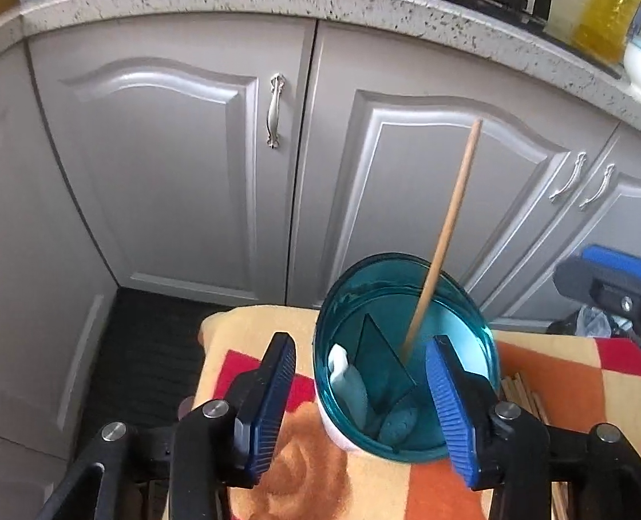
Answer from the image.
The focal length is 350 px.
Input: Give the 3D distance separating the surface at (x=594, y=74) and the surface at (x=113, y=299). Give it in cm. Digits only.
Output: 104.4
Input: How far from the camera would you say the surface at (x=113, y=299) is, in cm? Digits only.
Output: 78.8
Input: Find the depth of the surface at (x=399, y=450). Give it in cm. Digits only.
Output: 16.9
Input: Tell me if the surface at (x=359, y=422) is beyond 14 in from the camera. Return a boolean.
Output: False
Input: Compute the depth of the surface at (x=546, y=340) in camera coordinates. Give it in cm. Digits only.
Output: 34.8
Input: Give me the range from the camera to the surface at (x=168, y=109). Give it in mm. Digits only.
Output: 420
